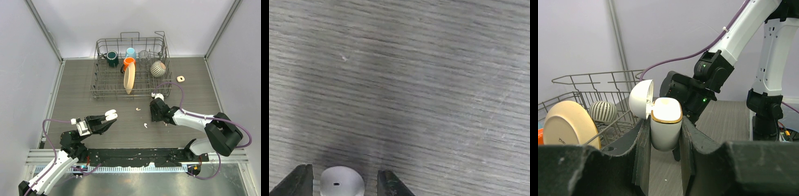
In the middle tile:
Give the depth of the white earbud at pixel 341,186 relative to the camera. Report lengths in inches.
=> 5.6 in
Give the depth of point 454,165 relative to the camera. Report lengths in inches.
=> 6.0 in
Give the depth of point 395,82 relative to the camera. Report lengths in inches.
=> 5.7 in
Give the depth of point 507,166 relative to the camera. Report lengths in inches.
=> 6.0 in
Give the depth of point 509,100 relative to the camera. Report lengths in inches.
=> 5.8 in
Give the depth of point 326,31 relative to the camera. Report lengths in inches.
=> 5.5 in
